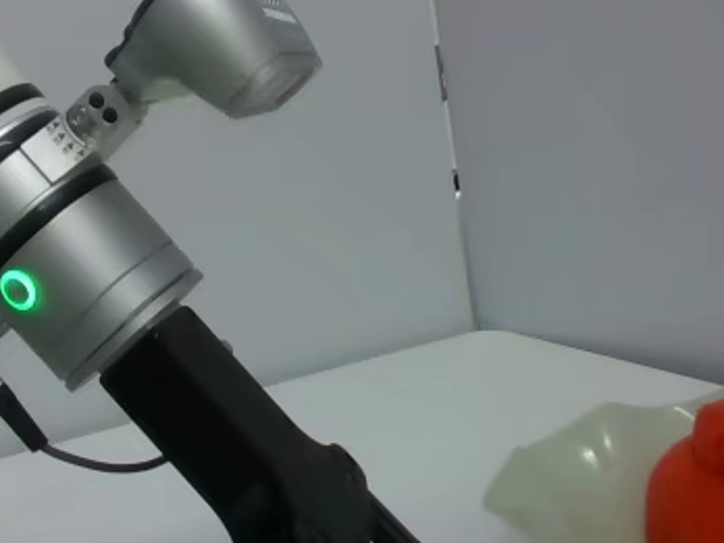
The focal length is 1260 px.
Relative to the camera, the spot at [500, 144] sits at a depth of 93.7 cm.
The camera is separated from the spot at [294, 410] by 85.0 cm.
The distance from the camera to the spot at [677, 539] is 50.0 cm.
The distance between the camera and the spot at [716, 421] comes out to 49.8 cm.
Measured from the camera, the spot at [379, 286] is 97.4 cm away.
